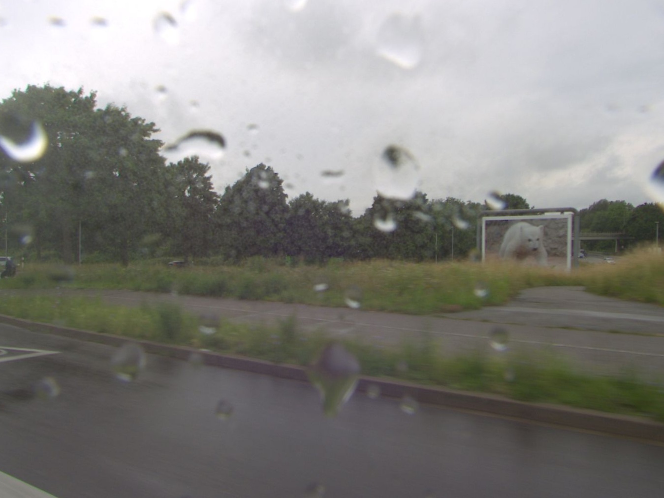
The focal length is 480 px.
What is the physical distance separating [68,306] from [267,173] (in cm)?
5205

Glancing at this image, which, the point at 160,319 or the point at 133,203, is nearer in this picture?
the point at 160,319

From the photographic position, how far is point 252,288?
44.8ft

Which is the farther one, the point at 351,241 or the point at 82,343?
the point at 351,241

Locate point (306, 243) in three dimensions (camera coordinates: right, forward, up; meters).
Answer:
(-3.42, 62.69, 0.71)

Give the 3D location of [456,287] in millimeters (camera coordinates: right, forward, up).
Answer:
(3383, 13446, -1022)

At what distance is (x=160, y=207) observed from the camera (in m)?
34.4

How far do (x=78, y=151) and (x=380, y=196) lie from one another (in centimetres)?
4543

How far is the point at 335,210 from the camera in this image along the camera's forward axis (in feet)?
211

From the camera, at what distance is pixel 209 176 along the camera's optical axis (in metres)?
52.2

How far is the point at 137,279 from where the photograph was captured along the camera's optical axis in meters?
17.9

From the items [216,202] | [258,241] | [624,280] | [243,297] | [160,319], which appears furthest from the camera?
[258,241]

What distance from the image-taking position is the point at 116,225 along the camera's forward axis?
37334 mm

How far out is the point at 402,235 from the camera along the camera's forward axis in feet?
216

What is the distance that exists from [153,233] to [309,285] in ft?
103

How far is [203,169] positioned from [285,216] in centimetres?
1202

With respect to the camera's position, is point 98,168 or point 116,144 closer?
point 98,168

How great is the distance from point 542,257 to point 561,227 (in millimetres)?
2806

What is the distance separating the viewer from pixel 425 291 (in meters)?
12.3

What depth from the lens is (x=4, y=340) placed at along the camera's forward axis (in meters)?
8.42

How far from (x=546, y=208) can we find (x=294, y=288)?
112 feet

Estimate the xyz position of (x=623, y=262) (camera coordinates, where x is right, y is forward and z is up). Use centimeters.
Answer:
(953, 1643, -43)

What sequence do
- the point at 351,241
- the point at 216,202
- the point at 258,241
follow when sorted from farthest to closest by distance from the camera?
the point at 351,241
the point at 258,241
the point at 216,202
